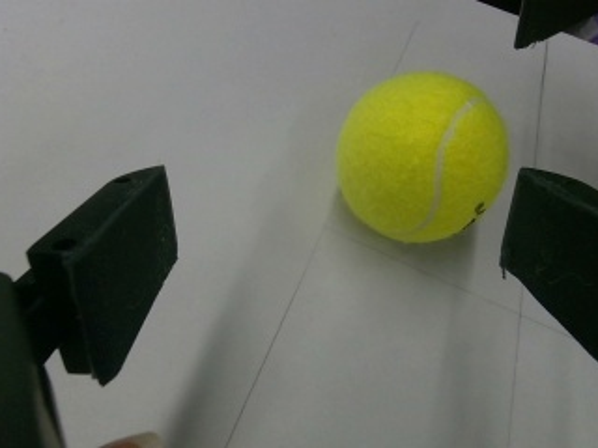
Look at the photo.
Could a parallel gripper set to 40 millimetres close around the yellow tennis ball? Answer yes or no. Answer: no
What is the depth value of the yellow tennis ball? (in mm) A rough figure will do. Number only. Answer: 133
